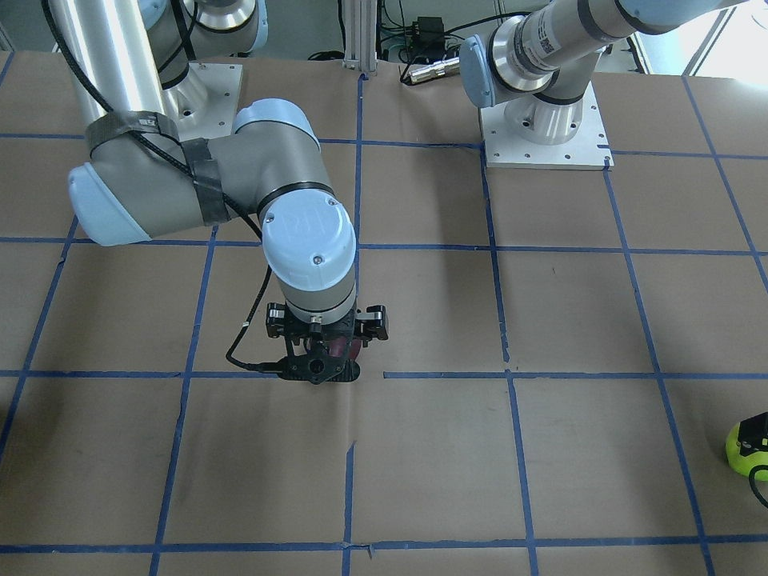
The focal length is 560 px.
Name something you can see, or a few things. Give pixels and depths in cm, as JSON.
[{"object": "aluminium frame post", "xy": [361, 16], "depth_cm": 108.9}]
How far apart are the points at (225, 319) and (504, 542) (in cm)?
53.3
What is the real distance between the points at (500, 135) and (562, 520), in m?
0.71
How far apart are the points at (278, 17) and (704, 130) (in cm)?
180.1
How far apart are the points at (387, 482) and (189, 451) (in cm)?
28.3
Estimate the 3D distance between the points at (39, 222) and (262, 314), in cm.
43.6
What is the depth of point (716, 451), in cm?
82.0
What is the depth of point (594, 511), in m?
0.77
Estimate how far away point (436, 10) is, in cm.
236.2
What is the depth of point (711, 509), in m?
0.78
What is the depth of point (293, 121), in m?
0.53
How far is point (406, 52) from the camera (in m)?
2.20
